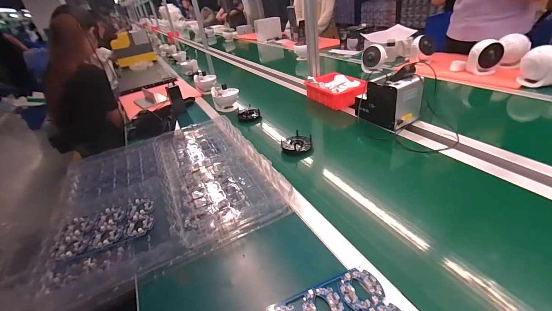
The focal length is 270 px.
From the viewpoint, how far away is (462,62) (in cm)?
122.2

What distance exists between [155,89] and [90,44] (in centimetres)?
39.1

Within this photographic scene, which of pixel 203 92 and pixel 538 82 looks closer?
pixel 538 82

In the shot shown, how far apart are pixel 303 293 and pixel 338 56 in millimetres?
1754

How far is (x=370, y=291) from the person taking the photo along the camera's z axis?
0.43 meters

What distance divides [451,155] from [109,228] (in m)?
0.88

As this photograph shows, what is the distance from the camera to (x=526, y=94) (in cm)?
103.0

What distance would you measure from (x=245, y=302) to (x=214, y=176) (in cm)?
35.4

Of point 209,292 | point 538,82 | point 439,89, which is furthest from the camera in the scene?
point 439,89

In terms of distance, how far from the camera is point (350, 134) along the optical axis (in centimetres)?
98.3

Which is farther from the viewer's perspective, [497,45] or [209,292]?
[497,45]

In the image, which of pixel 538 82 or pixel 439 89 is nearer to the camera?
pixel 538 82

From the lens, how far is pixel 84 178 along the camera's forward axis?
857 millimetres

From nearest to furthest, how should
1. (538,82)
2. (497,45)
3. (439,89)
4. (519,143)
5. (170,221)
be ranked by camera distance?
(170,221) → (538,82) → (497,45) → (519,143) → (439,89)

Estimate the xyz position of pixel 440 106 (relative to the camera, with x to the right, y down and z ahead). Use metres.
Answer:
(1.034, -0.311, 1.692)

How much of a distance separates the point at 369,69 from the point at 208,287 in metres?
1.35

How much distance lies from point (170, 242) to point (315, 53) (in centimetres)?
101.8

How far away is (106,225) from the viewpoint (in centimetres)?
61.3

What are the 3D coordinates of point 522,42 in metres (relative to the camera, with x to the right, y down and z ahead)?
(1.047, -0.479, 1.142)

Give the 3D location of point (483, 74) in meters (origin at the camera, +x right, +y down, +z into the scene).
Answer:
(0.906, -0.352, 1.173)

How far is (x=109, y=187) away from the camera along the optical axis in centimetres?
79.8

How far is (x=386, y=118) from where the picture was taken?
87.3 centimetres

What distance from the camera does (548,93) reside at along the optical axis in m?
0.97
